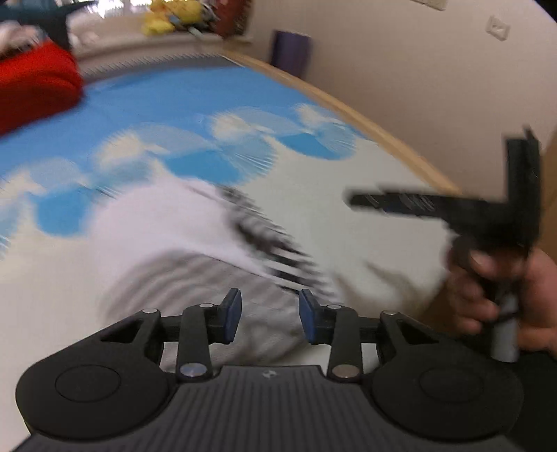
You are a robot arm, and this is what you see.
The bed at pixel x=173, y=104 lies at roughly 69.3 centimeters from the camera.
As the crow flies, pixel x=354, y=415 to the bed at pixel x=173, y=104 is 84.7 centimeters.
The nearer to the camera, of pixel x=89, y=260 and pixel x=413, y=233, is pixel x=89, y=260.
